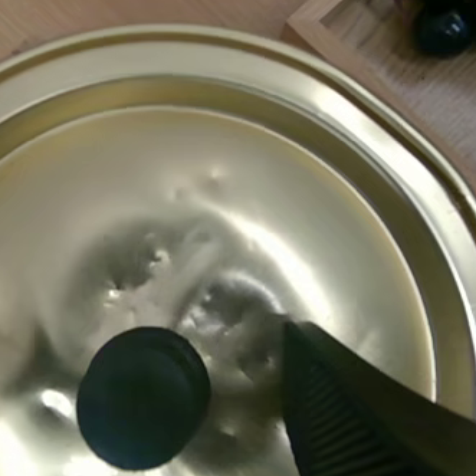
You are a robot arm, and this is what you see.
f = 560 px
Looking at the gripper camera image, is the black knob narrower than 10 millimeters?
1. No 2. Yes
1
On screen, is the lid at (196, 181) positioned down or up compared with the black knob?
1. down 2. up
2
